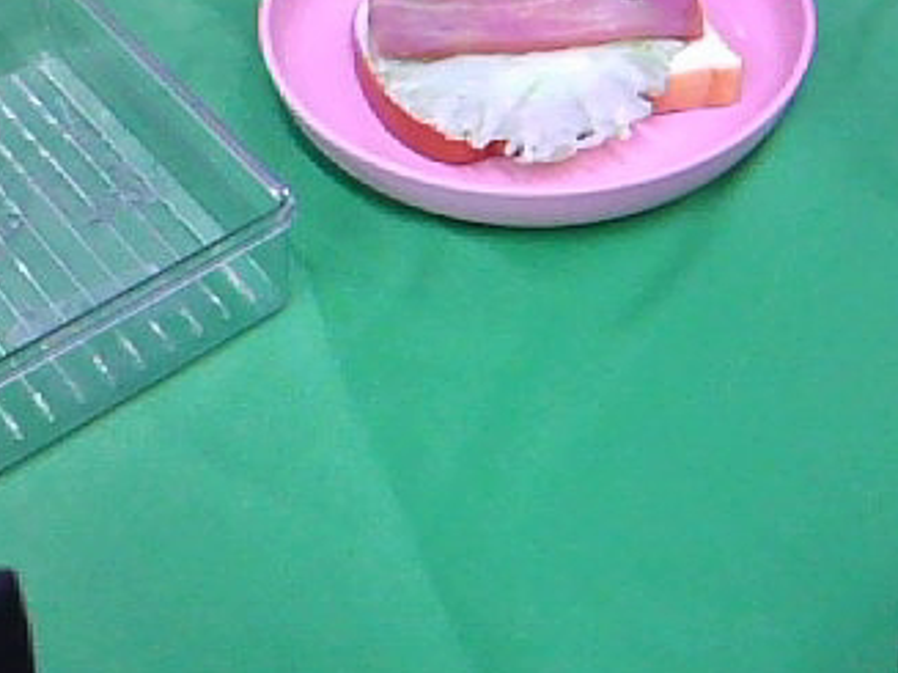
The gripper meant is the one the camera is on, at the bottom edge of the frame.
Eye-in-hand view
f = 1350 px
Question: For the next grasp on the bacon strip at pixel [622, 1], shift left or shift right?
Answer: Right

